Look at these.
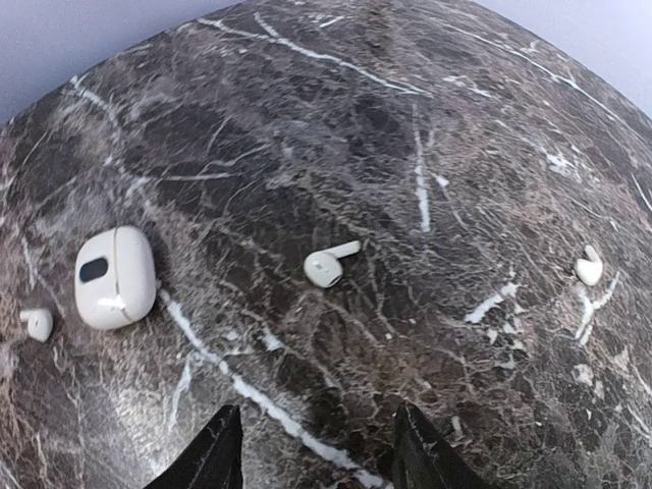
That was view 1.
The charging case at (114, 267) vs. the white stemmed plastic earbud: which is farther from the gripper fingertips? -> The charging case.
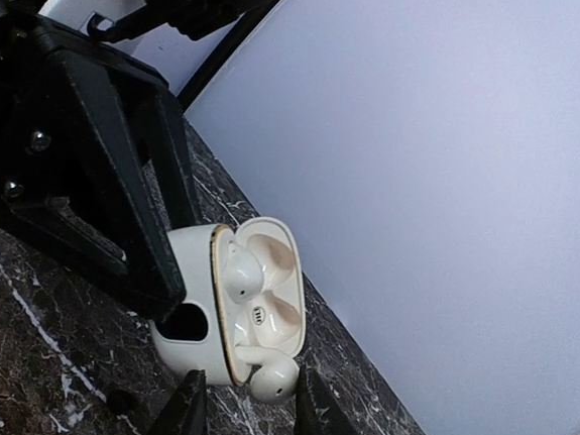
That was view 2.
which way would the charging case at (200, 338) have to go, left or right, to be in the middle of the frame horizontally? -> Right.
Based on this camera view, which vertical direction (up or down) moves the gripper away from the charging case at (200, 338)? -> Down.
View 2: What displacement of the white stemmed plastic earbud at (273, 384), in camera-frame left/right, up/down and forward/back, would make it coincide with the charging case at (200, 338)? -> Left by 0.9 inches, then up by 0.6 inches, then forward by 0.0 inches.
